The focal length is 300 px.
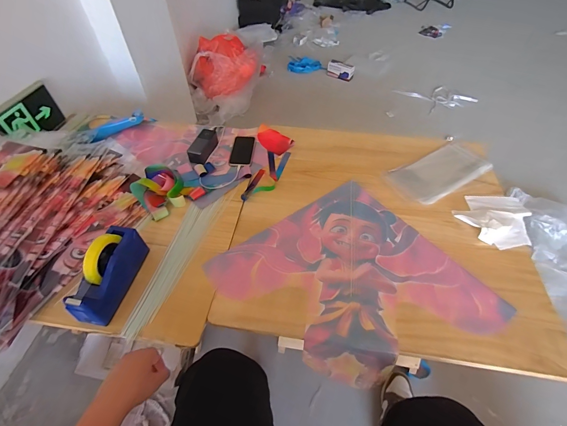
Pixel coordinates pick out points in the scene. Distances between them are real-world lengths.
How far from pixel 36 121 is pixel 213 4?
1.99m

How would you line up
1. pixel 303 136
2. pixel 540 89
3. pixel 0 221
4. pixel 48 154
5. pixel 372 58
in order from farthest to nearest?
pixel 372 58 > pixel 540 89 > pixel 303 136 > pixel 48 154 > pixel 0 221

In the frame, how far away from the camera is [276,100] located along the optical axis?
82.05 inches

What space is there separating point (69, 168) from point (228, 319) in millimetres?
633

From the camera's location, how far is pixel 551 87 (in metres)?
2.11

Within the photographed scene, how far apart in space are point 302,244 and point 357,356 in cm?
28.8

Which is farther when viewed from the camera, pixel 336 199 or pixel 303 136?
pixel 303 136

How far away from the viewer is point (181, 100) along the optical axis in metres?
1.70

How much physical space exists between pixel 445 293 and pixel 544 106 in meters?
2.17

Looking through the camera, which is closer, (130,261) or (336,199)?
(130,261)

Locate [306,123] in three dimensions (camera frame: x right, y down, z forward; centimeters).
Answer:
(15.9, -62.2, 204.9)

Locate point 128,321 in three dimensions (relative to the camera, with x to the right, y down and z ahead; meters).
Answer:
(-0.339, 0.236, 0.644)

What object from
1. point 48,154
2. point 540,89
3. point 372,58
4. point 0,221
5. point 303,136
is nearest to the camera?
point 0,221

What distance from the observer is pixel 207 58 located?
1.90m

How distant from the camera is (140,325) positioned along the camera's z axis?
635mm

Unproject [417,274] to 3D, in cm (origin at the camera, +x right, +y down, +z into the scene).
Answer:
(33.0, 15.1, 72.7)

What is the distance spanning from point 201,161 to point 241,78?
4.258 ft

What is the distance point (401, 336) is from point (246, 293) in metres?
0.36

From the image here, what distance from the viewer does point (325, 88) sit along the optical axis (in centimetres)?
223.1

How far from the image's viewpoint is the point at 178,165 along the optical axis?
96.6 centimetres

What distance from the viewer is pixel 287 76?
2310mm

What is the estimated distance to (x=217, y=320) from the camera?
2.163 ft
